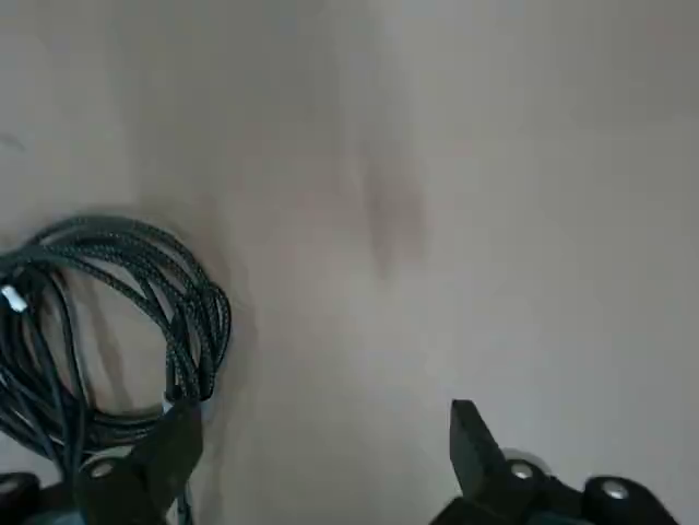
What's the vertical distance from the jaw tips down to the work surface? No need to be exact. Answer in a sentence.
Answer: The tool tip's height over the work surface is 9 cm.
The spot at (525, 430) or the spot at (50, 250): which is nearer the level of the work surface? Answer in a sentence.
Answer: The one that's lower is the spot at (525, 430).
